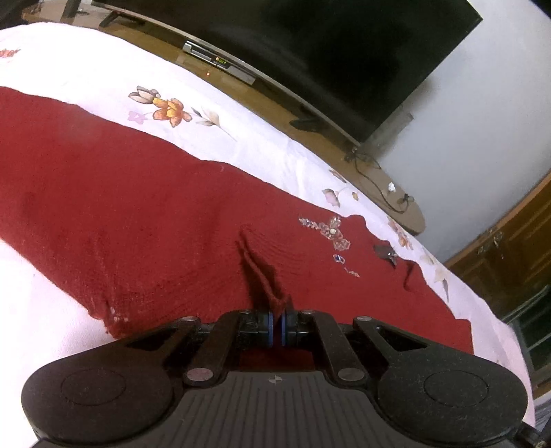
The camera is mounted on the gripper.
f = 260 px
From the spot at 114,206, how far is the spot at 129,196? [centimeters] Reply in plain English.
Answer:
The vector from the spot at 114,206 to the spot at 129,196 has a length of 1.2 cm.
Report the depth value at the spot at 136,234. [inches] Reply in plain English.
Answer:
Measured from the camera, the spot at 136,234 is 4.9 in away.
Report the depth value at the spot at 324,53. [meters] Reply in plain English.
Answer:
The distance between the lens and the spot at 324,53 is 0.595 m.
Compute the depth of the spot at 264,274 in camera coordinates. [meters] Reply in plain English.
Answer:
The spot at 264,274 lies at roughly 0.153 m from the camera.
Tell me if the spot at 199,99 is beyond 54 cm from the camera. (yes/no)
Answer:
no
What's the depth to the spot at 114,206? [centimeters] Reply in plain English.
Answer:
The camera sees the spot at 114,206 at a depth of 12.5 cm.
